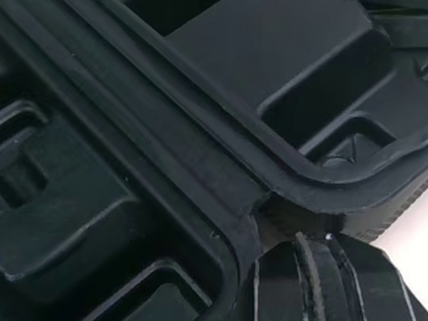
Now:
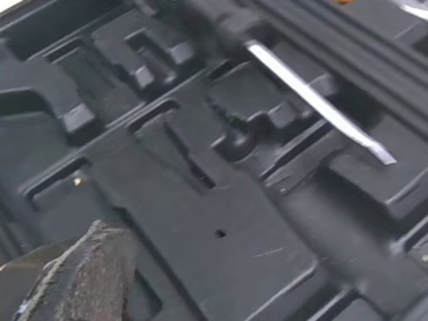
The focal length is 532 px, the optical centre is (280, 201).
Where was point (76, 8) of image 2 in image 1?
out of view
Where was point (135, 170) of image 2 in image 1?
out of view
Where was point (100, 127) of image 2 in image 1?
out of view
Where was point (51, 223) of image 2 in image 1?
out of view
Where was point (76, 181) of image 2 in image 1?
out of view
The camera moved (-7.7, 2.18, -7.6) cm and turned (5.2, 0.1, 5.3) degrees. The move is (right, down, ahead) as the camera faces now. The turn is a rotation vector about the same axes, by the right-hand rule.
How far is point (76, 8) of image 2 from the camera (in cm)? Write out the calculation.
Same point in image 1: out of view, so can't triangulate
Estimated depth ≈ 25.0 cm
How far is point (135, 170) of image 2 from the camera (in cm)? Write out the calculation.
Same point in image 1: out of view, so can't triangulate
Estimated depth ≈ 19.9 cm
